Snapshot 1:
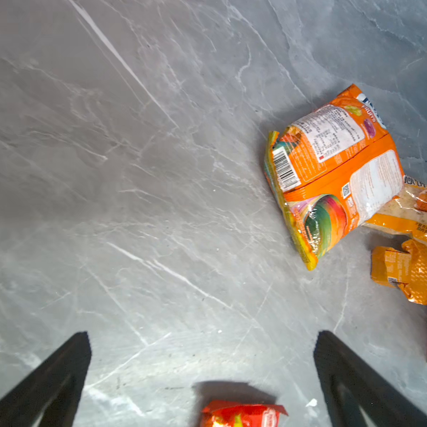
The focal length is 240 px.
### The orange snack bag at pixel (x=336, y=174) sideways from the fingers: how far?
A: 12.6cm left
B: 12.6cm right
B

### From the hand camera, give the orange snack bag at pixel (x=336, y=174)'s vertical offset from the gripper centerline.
1.6cm up

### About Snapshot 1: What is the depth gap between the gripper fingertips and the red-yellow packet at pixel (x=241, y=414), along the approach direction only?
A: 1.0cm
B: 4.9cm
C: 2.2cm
B

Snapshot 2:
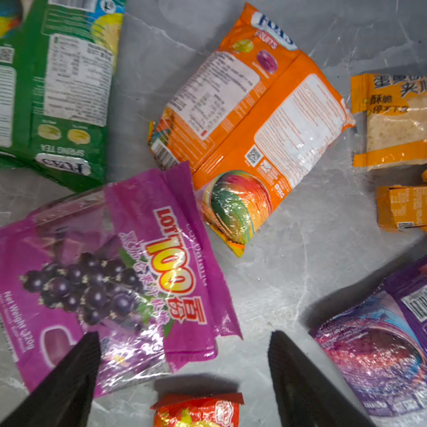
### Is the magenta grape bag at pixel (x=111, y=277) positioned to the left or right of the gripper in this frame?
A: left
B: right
A

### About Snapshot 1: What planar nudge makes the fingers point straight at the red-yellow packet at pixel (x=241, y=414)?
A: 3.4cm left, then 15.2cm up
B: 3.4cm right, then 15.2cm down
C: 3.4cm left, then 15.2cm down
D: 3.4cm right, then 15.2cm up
B

